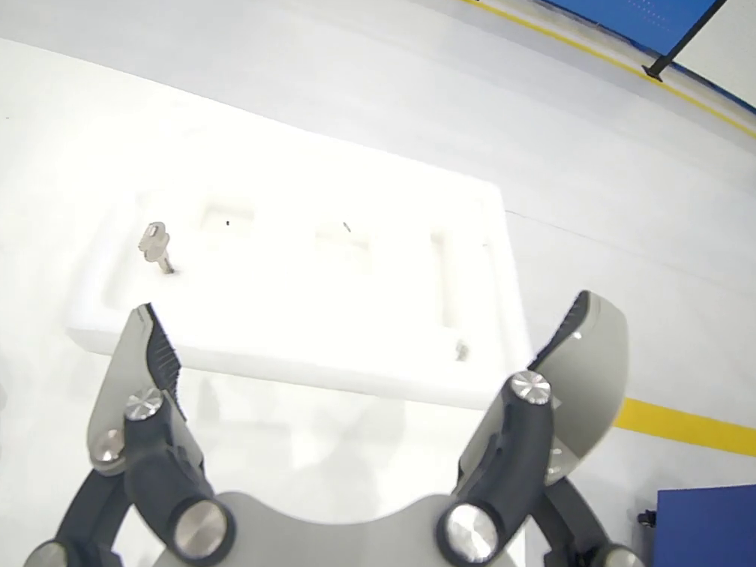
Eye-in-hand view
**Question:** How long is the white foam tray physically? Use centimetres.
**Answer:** About 28.9 centimetres.

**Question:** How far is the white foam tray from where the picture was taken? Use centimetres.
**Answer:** About 24.7 centimetres.

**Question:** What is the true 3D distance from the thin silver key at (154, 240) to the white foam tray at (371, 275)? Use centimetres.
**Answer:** About 13.5 centimetres.

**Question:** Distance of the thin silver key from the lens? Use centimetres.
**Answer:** About 19.8 centimetres.

